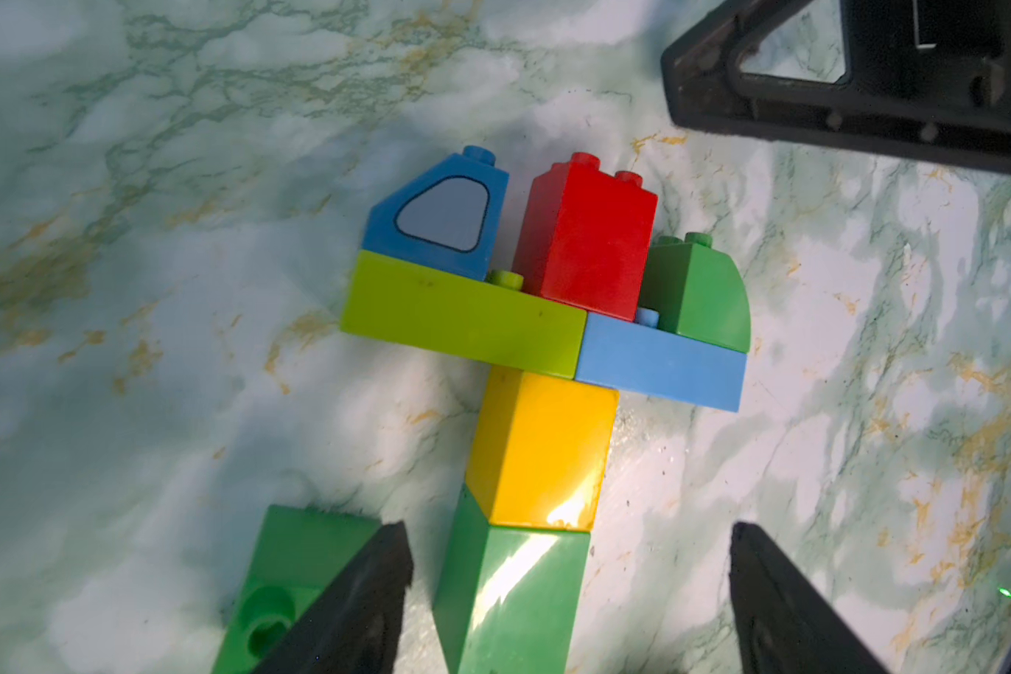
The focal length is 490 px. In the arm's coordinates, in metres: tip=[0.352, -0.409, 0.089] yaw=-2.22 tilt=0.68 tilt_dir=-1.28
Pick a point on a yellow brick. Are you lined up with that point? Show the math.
Yellow brick: at (540, 450)
Going straight down, the gripper lands at: (482, 474)
Offset right in the image ≈ 0.016 m
Offset up in the image ≈ 0.006 m
Image right, in the arm's axes = (cos(yaw), sin(yaw)) = (cos(-2.22), sin(-2.22)) = (-0.605, -0.797)
Image up, in the arm's axes = (-sin(yaw), cos(yaw)) = (0.797, -0.605)
Move = offset right × image right + offset up × image up = 0.016 × (-0.605, -0.797) + 0.006 × (0.797, -0.605) = (-0.005, -0.016) m
Target = tip + move = (0.352, -0.409) + (-0.005, -0.016) = (0.347, -0.425) m
Length of the move = √((-0.005)² + (-0.016)²) = 0.017 m
Lined up (within 0.02 m)? 0.017 < 0.02, so yes
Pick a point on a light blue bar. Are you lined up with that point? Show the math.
Light blue bar: at (663, 364)
Going straight down, the gripper lands at: (482, 474)
Offset right in the image ≈ 0.057 m
Offset up in the image ≈ 0.027 m
Image right, in the arm's axes = (cos(yaw), sin(yaw)) = (cos(-2.22), sin(-2.22)) = (-0.605, -0.797)
Image up, in the arm's axes = (-sin(yaw), cos(yaw)) = (0.797, -0.605)
Move = offset right × image right + offset up × image up = 0.057 × (-0.605, -0.797) + 0.027 × (0.797, -0.605) = (-0.013, -0.062) m
Target = tip + move = (0.352, -0.409) + (-0.013, -0.062) = (0.339, -0.471) m
Length of the move = √((-0.013)² + (-0.062)²) = 0.063 m
Lined up (within 0.02 m)? 0.063 ≥ 0.02, so no
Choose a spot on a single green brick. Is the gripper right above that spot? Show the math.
Single green brick: at (289, 590)
Going straight down, the gripper lands at: (482, 474)
Offset right in the image ≈ -0.047 m
Offset up in the image ≈ -0.011 m
Image right, in the arm's axes = (cos(yaw), sin(yaw)) = (cos(-2.22), sin(-2.22)) = (-0.605, -0.797)
Image up, in the arm's axes = (-sin(yaw), cos(yaw)) = (0.797, -0.605)
Move = offset right × image right + offset up × image up = -0.047 × (-0.605, -0.797) + (-0.011) × (0.797, -0.605) = (0.020, 0.044) m
Target = tip + move = (0.352, -0.409) + (0.020, 0.044) = (0.372, -0.365) m
Length of the move = √(0.020² + 0.044²) = 0.048 m
Lined up (within 0.02 m)? 0.048 ≥ 0.02, so no
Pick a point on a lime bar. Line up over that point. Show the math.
Lime bar: at (457, 316)
Going straight down, the gripper lands at: (482, 474)
Offset right in the image ≈ -0.009 m
Offset up in the image ≈ 0.042 m
Image right, in the arm's axes = (cos(yaw), sin(yaw)) = (cos(-2.22), sin(-2.22)) = (-0.605, -0.797)
Image up, in the arm's axes = (-sin(yaw), cos(yaw)) = (0.797, -0.605)
Move = offset right × image right + offset up × image up = -0.009 × (-0.605, -0.797) + 0.042 × (0.797, -0.605) = (0.039, -0.018) m
Target = tip + move = (0.352, -0.409) + (0.039, -0.018) = (0.391, -0.427) m
Length of the move = √(0.039² + (-0.018)²) = 0.043 m
Lined up to begin with (within 0.02 m)? 0.043 ≥ 0.02, so no
